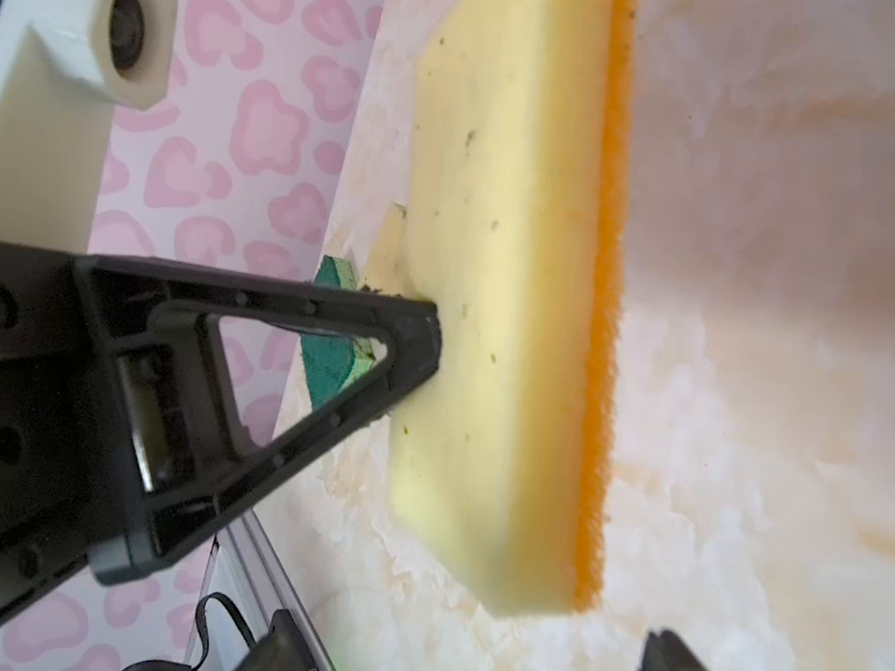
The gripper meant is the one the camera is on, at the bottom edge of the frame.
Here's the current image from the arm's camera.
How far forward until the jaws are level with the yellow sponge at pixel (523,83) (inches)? 1.9
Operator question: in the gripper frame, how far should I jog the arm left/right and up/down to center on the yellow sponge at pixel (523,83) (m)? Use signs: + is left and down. [-0.012, -0.077]
